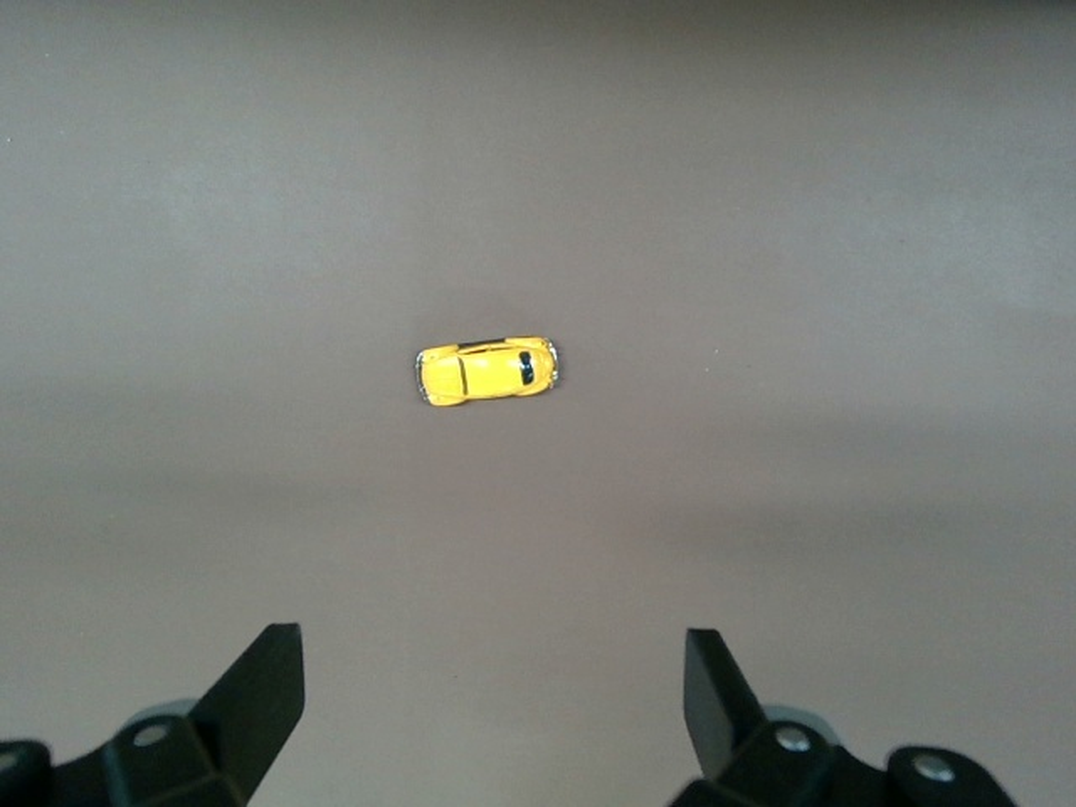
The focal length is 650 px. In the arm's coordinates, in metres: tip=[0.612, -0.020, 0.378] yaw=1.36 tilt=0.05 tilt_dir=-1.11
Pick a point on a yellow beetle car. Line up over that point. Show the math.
Yellow beetle car: at (516, 365)
Spot straight below the gripper: (544, 409)
Offset right in the picture ≈ -0.020 m
Offset up in the picture ≈ 0.040 m
Picture right, in the arm's axes = (cos(yaw), sin(yaw)) = (cos(1.36), sin(1.36)) = (0.209, 0.978)
Picture up, in the arm's axes = (-sin(yaw), cos(yaw)) = (-0.978, 0.209)
Move = offset right * picture right + offset up * picture up = -0.020 * (0.209, 0.978) + 0.040 * (-0.978, 0.209) = (-0.043, -0.011) m
Target = tip + move = (0.612, -0.020) + (-0.043, -0.011) = (0.569, -0.031) m
Distance to move = sqrt((-0.043)^2 + (-0.011)^2) = 0.044 m
Lined up before the move (within 0.02 m)? 0.044 >= 0.02, so no
